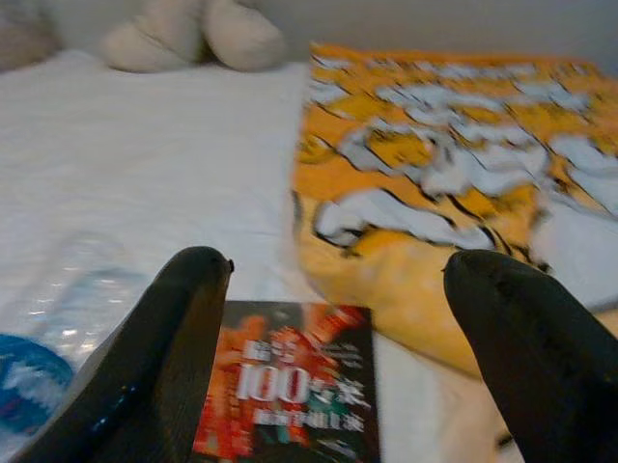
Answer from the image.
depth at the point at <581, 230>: 29.9 cm
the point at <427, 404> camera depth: 24.4 cm
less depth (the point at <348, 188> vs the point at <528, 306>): the point at <528, 306>
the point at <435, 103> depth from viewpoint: 73.4 cm
